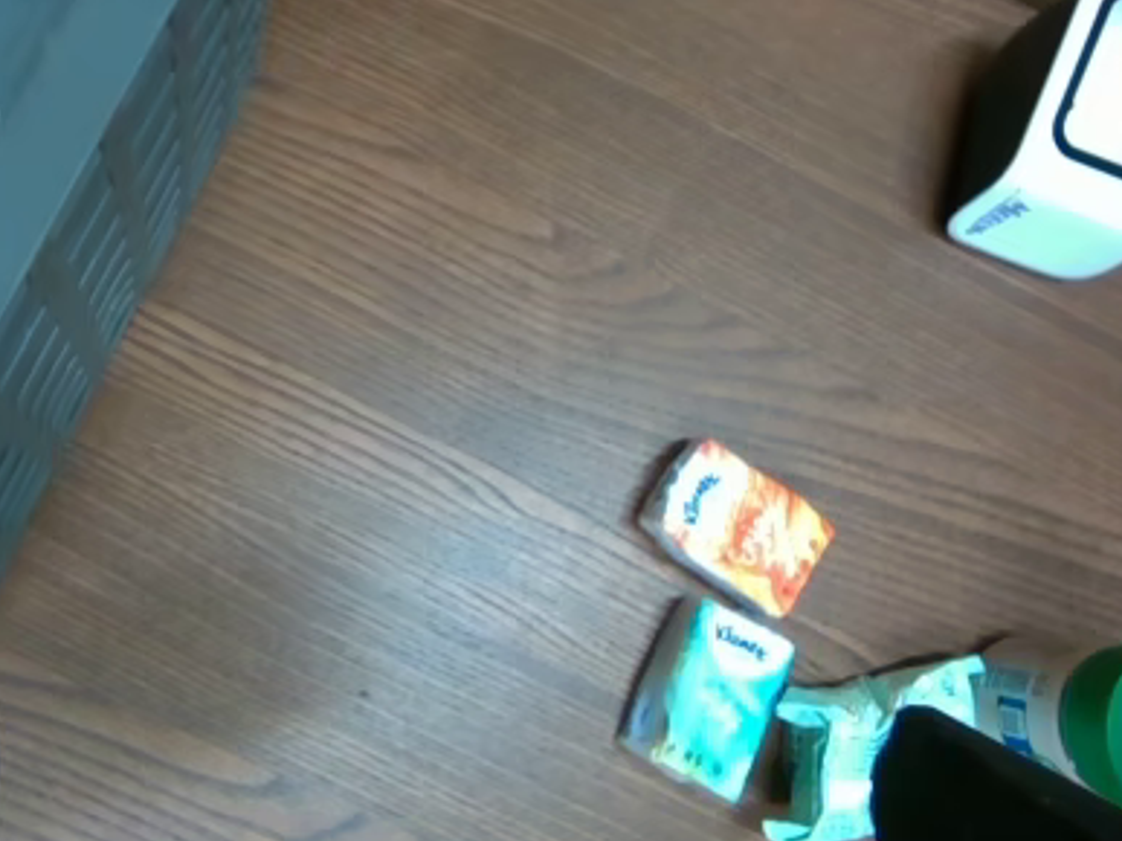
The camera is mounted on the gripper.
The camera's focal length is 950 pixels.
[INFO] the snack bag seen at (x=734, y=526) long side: 0.076 metres
